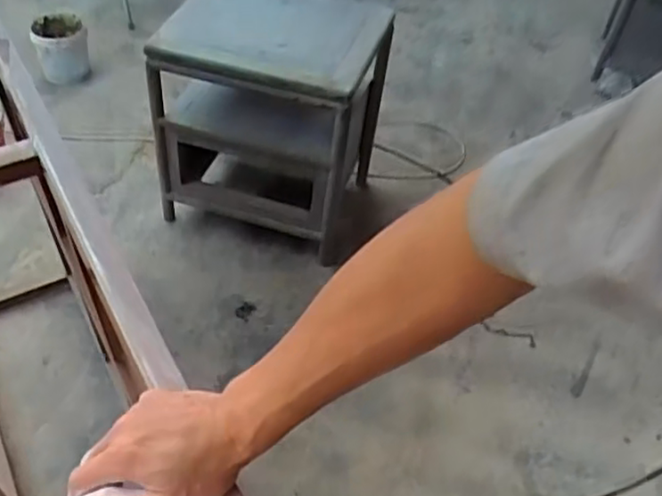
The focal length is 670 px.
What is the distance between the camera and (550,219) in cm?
33.1

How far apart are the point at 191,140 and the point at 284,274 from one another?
16.12 inches

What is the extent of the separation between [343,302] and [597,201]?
15.5cm

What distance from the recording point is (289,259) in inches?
69.87

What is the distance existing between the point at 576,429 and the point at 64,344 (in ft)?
3.931

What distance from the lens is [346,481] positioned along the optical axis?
1.377 m

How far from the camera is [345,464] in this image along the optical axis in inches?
54.89

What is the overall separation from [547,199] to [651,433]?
55.99 inches

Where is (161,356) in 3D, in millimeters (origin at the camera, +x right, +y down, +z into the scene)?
(-143, 91, 549)

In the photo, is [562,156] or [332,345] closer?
[562,156]

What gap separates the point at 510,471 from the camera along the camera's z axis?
4.729ft

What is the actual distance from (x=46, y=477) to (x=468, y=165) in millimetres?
1500

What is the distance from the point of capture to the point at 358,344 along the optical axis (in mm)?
405

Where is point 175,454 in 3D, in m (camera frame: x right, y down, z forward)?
(-0.106, 0.140, 0.437)

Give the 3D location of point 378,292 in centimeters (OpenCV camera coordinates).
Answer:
(2.7, 2.7, 39.9)

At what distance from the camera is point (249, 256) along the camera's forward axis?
175.7cm

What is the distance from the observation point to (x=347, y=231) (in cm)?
177.5

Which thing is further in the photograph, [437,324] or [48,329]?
[48,329]

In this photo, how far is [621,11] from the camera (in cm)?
213.3

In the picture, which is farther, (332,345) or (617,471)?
(617,471)

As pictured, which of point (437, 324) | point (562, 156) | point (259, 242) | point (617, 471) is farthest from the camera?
point (259, 242)

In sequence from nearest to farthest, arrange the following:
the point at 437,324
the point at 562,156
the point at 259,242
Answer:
the point at 562,156 < the point at 437,324 < the point at 259,242

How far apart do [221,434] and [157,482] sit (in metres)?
0.054
